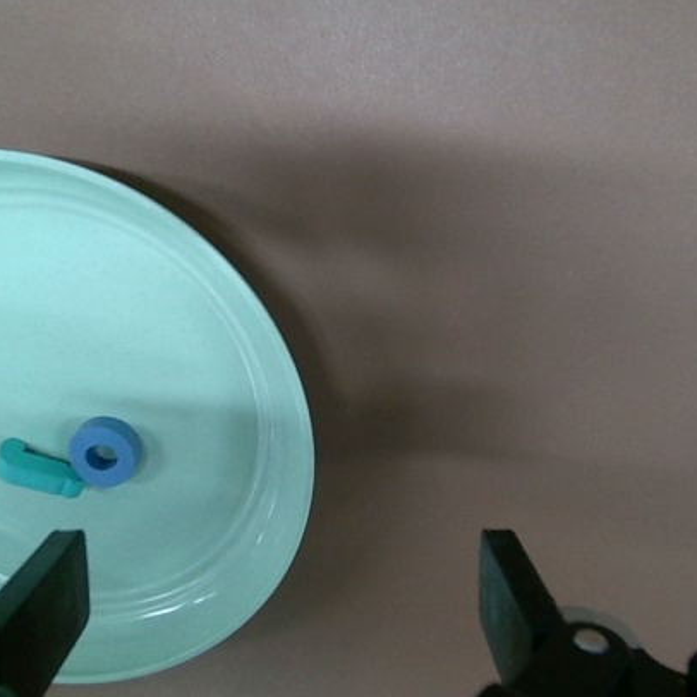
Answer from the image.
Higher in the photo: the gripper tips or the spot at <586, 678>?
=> the gripper tips
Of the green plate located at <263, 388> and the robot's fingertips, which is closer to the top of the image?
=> the green plate located at <263, 388>
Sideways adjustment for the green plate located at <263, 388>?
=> 0.011 m to the left
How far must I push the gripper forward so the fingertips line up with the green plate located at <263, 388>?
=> 0.060 m
